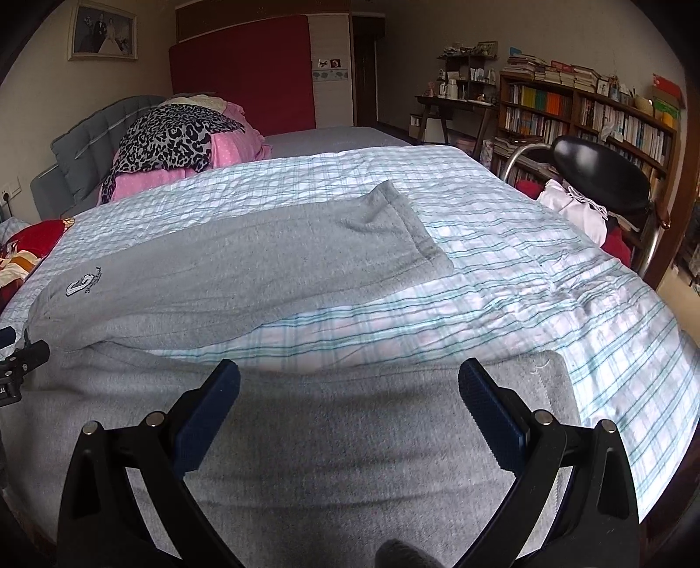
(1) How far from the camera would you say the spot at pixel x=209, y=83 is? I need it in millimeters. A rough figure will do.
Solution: Somewhere near 2338 mm.
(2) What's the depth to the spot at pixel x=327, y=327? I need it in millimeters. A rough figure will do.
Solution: The camera is 242 mm from the spot at pixel x=327, y=327.
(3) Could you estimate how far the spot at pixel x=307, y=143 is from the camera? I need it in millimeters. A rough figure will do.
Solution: About 1797 mm.
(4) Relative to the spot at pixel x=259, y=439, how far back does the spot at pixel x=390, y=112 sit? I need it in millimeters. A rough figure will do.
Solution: Something like 4036 mm.
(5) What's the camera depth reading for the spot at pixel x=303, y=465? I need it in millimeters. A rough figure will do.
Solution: Maybe 130 mm.
